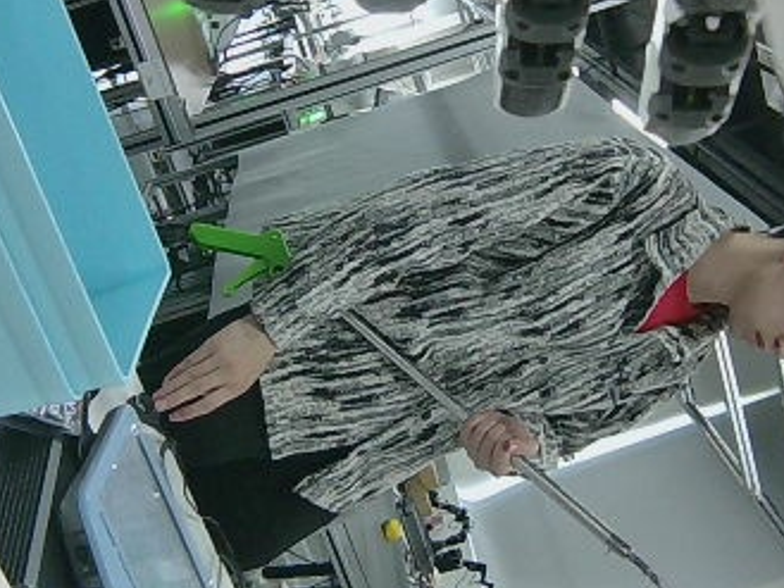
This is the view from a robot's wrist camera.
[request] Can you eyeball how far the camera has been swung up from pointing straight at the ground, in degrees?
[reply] 89 degrees
